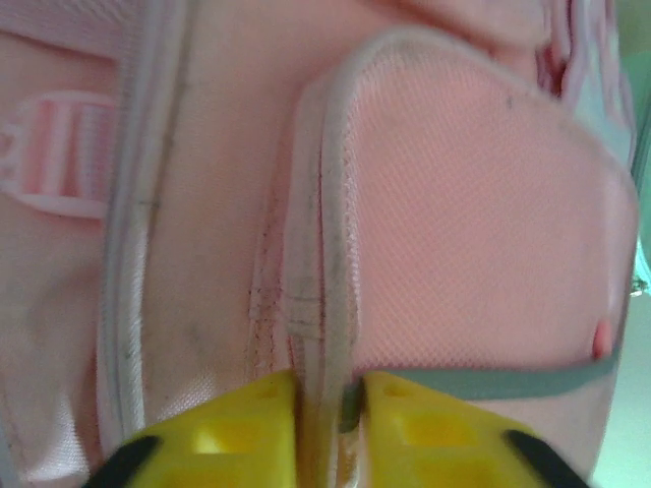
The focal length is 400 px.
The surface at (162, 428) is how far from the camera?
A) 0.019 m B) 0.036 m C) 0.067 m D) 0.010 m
C
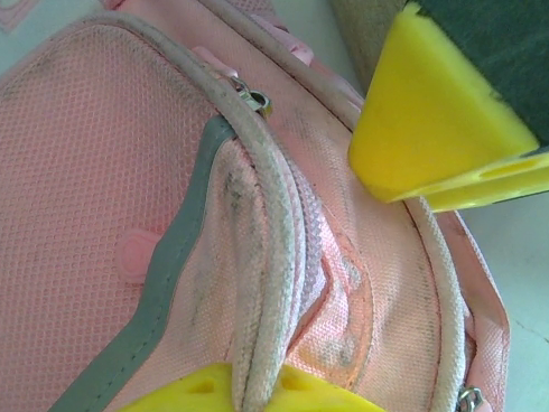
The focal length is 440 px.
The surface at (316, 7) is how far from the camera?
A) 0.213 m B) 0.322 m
B
